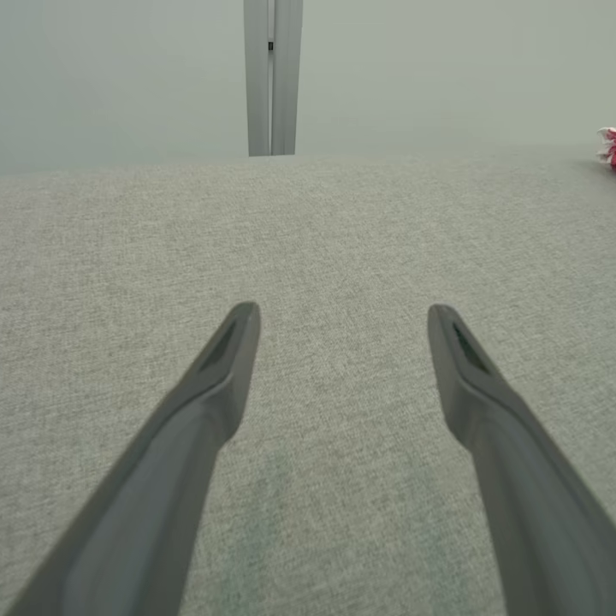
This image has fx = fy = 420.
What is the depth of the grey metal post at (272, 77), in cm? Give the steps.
Real size ≈ 7.5 cm
Edges: (246, 77), (299, 77)
Size in the image = 299 − 246 = 53 px
Depth = focal length × real size / size in the image = 420 × 7.5 / 53 = 59.4 cm
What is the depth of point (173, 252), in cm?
21.8
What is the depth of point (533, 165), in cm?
38.9
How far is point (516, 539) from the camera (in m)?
0.060
